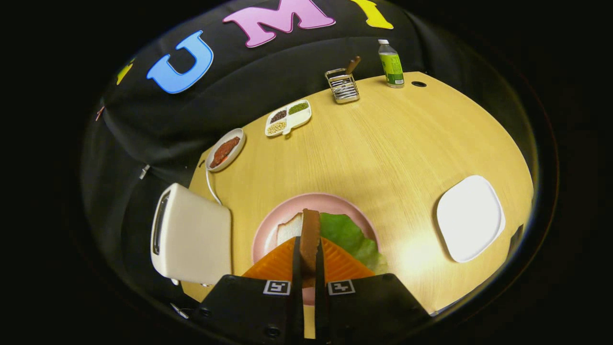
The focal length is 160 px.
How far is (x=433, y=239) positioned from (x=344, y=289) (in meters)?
0.19

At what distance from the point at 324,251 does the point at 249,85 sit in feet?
2.11

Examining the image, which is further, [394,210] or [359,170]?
[359,170]

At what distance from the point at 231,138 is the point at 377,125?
0.54m

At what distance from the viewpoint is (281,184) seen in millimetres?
327

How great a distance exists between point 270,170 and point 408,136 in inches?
12.68

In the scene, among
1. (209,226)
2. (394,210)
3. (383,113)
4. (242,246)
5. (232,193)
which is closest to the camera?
(394,210)

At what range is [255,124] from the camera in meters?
0.57

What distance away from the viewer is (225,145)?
52.1 centimetres

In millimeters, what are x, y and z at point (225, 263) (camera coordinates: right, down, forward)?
(-163, 184, 224)

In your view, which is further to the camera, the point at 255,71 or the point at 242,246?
the point at 255,71

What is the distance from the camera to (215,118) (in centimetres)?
55.4

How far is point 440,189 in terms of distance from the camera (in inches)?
7.44

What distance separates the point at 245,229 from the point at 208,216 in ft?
0.28

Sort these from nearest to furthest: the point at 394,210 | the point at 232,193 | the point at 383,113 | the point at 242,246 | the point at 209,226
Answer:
1. the point at 394,210
2. the point at 209,226
3. the point at 242,246
4. the point at 383,113
5. the point at 232,193

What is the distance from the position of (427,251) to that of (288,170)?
1.050 feet

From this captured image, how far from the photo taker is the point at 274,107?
0.58 meters

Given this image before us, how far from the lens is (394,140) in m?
0.27

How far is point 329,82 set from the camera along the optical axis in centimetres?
34.5

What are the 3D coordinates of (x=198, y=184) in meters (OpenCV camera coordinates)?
(-0.458, 0.025, 0.516)

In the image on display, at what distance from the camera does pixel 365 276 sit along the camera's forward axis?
76 millimetres

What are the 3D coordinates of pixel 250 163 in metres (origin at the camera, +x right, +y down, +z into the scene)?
(-0.174, -0.050, 0.421)

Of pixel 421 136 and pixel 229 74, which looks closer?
pixel 421 136
